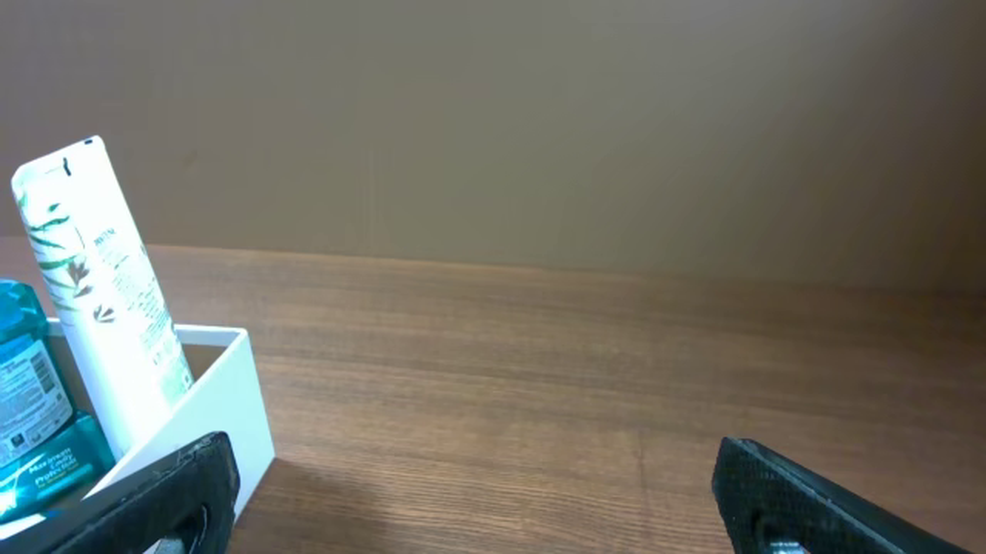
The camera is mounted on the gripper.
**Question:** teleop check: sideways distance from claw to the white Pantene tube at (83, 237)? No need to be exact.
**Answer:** Left by 0.18m

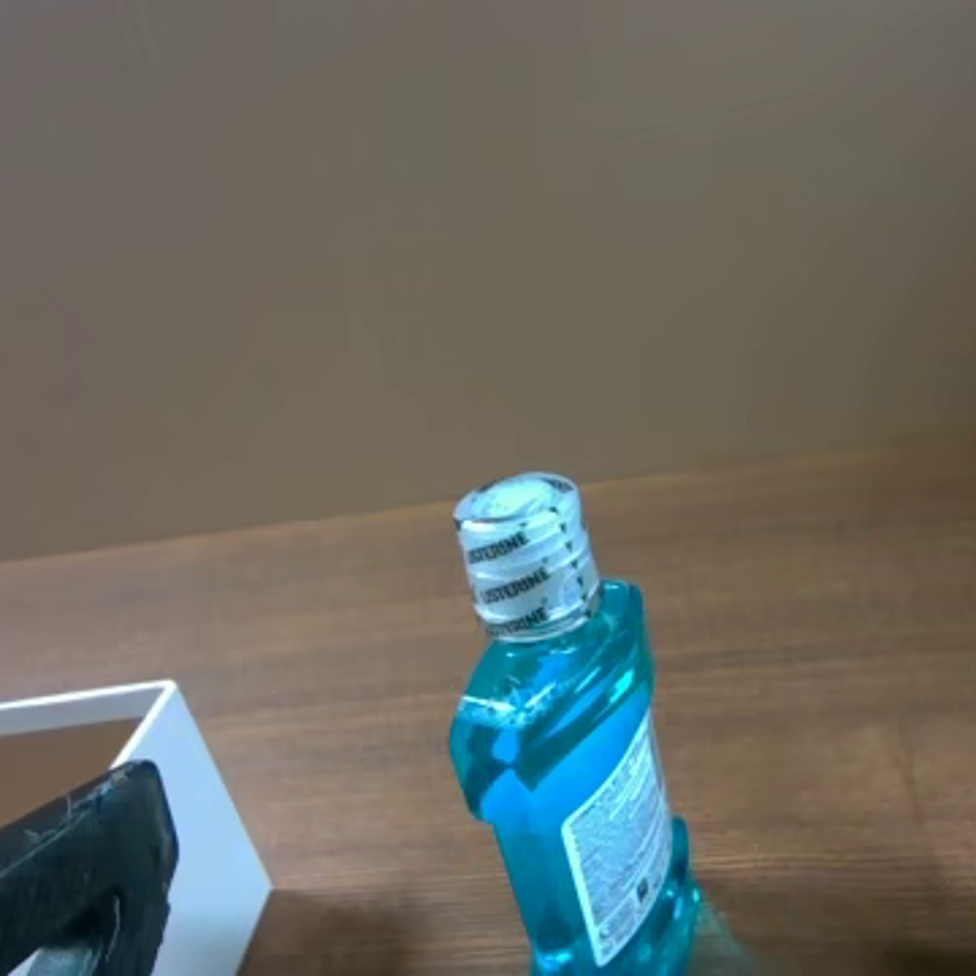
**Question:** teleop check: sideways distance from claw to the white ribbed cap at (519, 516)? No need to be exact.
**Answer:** Left by 0.02m

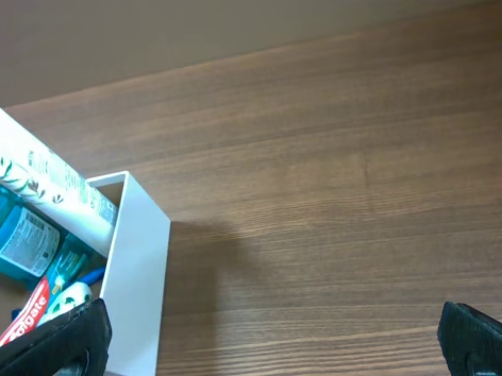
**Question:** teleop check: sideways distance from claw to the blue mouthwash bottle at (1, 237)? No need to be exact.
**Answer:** Left by 0.27m

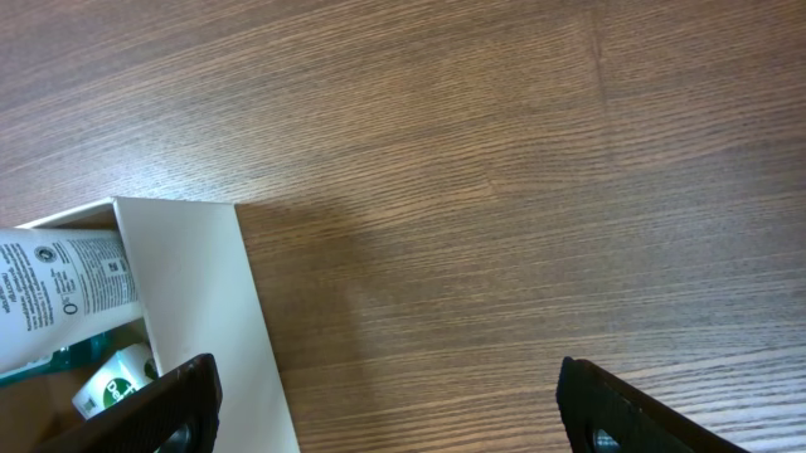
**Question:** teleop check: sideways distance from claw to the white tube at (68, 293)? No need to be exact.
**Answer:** Left by 0.14m

